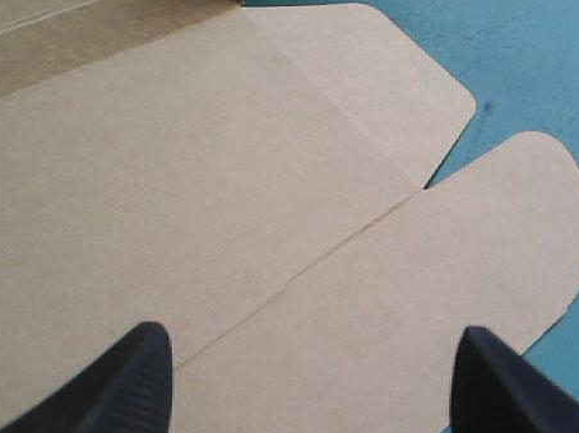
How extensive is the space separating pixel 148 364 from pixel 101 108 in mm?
318

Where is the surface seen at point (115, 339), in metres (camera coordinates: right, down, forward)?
(-0.082, 0.058, 0.303)

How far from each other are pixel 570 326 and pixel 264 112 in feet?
0.722

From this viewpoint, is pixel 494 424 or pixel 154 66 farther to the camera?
pixel 154 66

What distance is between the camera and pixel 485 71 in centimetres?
45.1

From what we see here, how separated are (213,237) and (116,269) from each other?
52 mm

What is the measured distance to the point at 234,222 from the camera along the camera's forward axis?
35.1 centimetres

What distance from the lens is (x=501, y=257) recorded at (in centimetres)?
35.1

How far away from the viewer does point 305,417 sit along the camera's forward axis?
28.8 centimetres

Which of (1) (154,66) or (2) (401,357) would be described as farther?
(1) (154,66)

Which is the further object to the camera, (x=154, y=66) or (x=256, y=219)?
(x=154, y=66)

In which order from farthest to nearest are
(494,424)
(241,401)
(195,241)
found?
(195,241) → (241,401) → (494,424)

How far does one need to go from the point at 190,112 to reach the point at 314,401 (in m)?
0.200

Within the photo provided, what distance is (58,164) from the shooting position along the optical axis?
364 millimetres

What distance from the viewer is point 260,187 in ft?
1.206

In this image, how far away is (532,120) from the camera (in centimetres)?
42.4

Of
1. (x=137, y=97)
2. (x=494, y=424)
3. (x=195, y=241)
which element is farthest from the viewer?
(x=137, y=97)

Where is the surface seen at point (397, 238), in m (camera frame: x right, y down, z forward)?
(0.061, 0.013, 0.354)

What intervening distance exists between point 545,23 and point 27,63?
38.4 centimetres

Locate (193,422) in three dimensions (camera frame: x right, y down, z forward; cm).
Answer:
(-4.2, 9.1, 28.3)

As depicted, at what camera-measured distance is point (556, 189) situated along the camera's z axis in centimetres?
38.8

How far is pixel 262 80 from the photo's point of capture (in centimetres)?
42.6

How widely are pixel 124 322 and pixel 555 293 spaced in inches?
8.90
